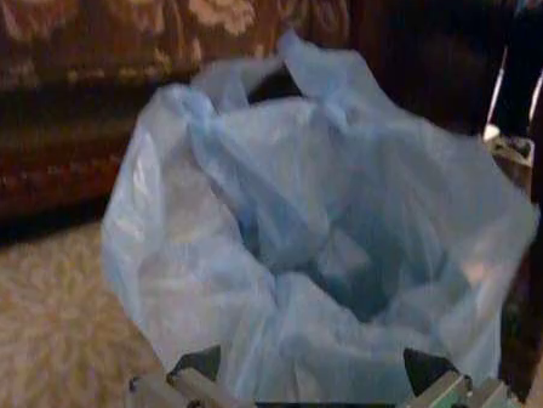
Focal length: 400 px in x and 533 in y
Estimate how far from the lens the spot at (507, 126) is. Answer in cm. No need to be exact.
The depth is 182 centimetres.
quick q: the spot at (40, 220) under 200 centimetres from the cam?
Yes.
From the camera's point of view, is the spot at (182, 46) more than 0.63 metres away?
Yes.
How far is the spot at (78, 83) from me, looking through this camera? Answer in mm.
674 millimetres.
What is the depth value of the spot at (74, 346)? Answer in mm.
It's about 606 millimetres away.
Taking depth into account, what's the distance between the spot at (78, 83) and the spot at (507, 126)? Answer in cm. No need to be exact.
They're about 184 centimetres apart.
